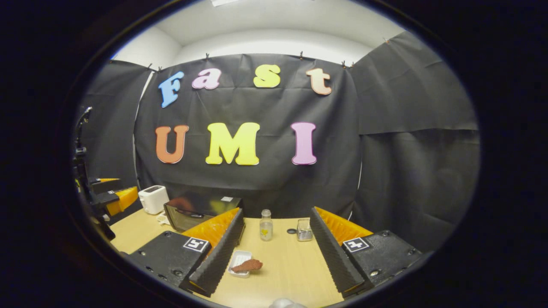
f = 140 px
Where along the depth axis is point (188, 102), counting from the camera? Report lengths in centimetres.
74.8

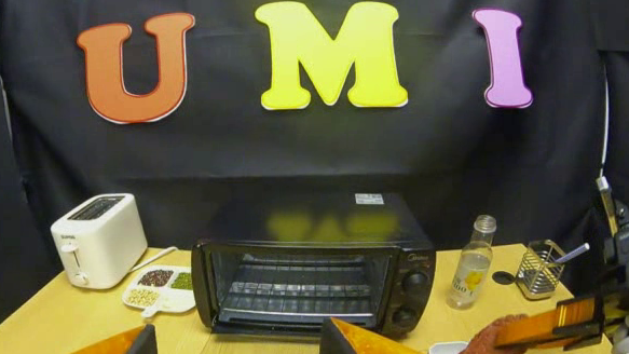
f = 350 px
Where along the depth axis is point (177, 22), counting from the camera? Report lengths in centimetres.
66.7

